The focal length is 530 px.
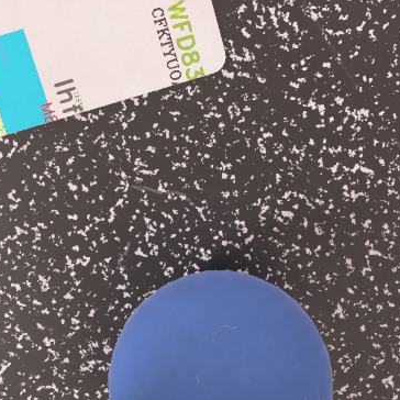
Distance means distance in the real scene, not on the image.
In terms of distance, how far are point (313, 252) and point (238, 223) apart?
17 millimetres

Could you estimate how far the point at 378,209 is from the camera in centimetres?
11.1

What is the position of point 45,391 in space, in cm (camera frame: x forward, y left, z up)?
(11.6, 3.4, -4.3)

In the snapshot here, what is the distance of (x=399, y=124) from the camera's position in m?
0.11

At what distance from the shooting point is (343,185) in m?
0.11

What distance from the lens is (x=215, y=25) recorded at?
0.342 ft

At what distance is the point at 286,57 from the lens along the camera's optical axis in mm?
106

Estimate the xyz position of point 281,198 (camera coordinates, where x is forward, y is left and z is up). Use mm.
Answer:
(110, -17, 0)

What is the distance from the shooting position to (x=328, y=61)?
10.6 centimetres

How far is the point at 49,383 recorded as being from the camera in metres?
0.12

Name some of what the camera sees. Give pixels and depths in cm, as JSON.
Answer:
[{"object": "ball", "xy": [220, 382], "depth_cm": 7.6}]

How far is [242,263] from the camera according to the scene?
0.367 ft
